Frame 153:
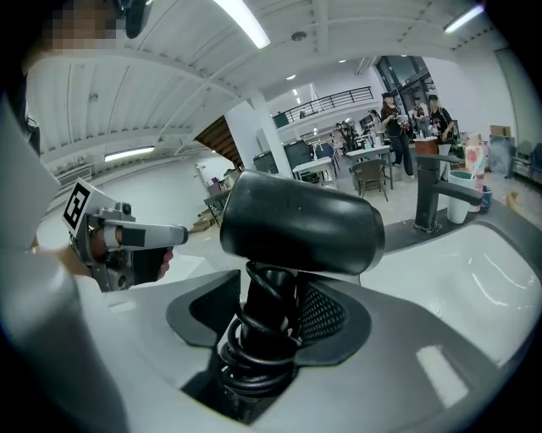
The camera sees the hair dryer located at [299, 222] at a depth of 0.08 m.
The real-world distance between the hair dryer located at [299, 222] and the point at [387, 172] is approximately 3.02 m.
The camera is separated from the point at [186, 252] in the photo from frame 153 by 2.59 m.
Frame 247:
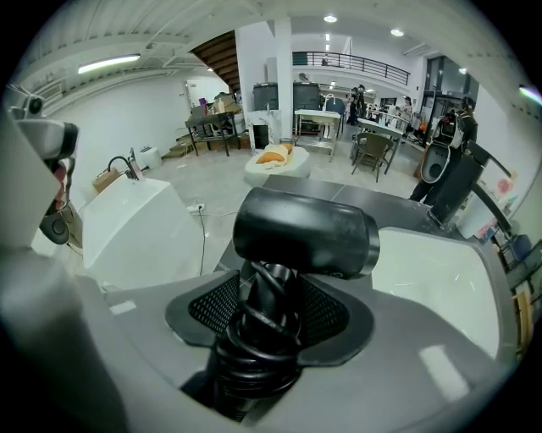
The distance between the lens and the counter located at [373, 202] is 0.21 m.
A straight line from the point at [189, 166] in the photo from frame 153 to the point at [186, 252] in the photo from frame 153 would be 3.40 m long.
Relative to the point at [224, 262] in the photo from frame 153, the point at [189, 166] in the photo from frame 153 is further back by 2.52 m.
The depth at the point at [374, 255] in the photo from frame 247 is 0.08 m.
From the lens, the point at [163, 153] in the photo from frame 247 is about 3.08 m away.
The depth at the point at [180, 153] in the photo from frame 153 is 3.60 m.
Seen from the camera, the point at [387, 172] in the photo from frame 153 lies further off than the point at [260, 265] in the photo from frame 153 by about 1.83 m.
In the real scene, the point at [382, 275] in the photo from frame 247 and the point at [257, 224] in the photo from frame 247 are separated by 0.17 m, point to point.
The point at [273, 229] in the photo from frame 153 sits 0.08 m from the camera.
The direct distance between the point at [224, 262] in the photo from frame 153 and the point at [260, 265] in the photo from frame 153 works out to 1.95 m.
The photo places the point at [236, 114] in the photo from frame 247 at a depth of 2.42 m.
